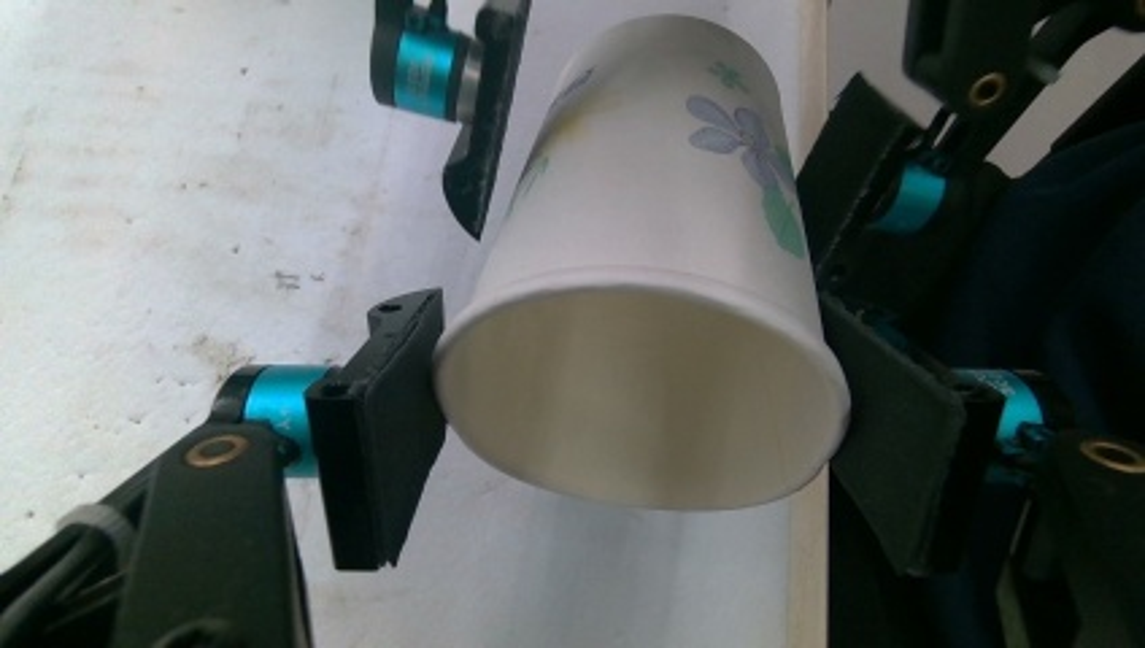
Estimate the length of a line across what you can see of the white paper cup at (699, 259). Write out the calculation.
Physical size ≈ 7.4 cm
Endpoints: (590, 498), (776, 93)
Size in pixels = √((776 − 590)² + (498 − 93)²) = 446 px
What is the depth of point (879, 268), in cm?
12.5
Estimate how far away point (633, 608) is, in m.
0.16
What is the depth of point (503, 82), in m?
0.10
